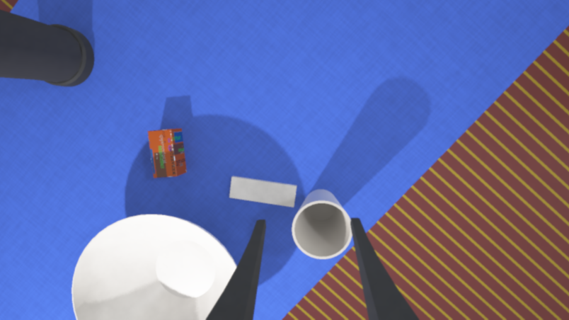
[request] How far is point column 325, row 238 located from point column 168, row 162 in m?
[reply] ~0.25m
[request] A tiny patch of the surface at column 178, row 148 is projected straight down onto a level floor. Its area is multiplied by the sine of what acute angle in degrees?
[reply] ~0 degrees
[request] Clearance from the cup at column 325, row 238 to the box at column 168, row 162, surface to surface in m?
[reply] ~0.19m
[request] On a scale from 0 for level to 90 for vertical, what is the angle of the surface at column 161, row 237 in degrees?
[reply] ~45 degrees
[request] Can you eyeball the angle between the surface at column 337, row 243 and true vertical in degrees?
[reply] ~6 degrees
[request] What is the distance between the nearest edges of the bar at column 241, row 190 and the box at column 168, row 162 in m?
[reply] ~0.07m
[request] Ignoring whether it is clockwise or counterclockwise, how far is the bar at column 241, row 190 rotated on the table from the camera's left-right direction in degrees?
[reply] ~7 degrees
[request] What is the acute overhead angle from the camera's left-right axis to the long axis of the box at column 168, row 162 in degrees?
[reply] ~85 degrees
